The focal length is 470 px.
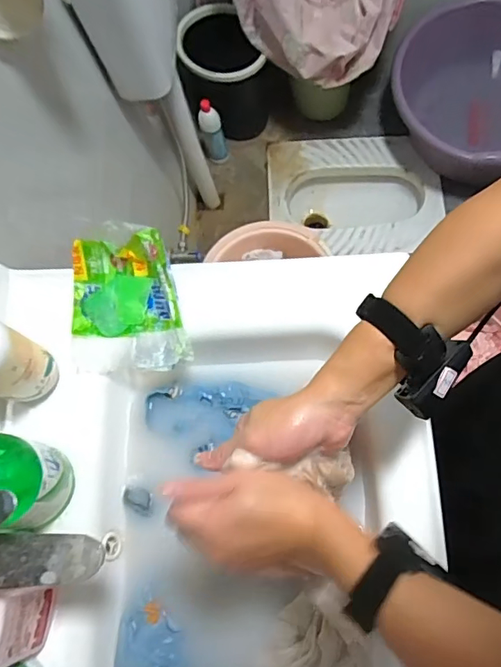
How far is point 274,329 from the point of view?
54.5 centimetres

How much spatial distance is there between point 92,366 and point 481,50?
1.57 m

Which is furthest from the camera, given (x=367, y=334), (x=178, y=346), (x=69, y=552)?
(x=178, y=346)

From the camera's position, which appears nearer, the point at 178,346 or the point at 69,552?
the point at 69,552

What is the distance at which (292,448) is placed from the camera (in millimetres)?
333

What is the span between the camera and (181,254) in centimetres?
121.6

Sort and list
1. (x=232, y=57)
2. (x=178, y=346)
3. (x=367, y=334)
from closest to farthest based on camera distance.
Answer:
1. (x=367, y=334)
2. (x=178, y=346)
3. (x=232, y=57)

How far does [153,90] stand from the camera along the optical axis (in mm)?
1062

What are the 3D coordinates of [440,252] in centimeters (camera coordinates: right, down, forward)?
(13.9, -5.4, 32.6)

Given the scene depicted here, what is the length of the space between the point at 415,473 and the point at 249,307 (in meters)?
0.26

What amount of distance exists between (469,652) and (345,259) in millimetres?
411

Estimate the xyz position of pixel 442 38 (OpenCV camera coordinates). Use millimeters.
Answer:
(593, -859, 1445)

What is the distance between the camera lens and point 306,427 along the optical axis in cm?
33.1

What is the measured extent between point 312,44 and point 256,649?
1.37m

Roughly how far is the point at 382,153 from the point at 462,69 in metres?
0.35

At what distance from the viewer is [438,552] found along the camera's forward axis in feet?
1.32

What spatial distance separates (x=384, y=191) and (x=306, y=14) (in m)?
0.54

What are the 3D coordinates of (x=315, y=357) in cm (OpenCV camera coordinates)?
(8.5, 3.4, 55.8)

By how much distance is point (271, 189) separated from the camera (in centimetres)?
160.8

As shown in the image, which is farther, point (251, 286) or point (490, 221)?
point (251, 286)

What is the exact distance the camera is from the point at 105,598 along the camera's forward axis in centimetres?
49.5

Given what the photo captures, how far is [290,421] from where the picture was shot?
0.33 meters

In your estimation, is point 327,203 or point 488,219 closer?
point 488,219
